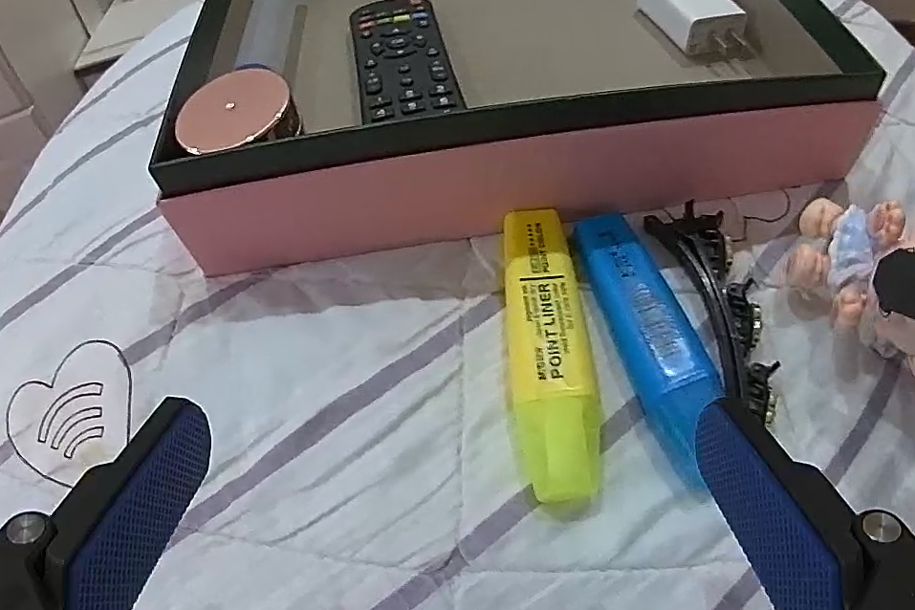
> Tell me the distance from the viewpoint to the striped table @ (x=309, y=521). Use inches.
6.2 in
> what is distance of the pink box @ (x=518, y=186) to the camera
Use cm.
20.1 cm
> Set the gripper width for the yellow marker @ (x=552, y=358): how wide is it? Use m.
0.028 m
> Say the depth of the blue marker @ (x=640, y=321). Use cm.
17.9 cm
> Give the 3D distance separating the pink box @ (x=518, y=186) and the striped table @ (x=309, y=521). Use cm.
12.8 cm
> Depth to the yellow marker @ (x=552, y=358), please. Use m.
0.173 m
